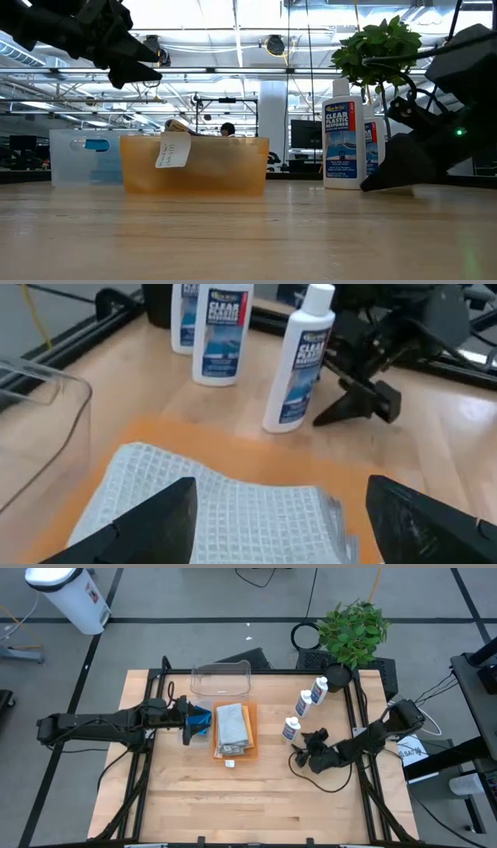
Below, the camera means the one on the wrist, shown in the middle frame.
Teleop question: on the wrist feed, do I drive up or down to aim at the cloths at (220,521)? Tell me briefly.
Move down in the image.
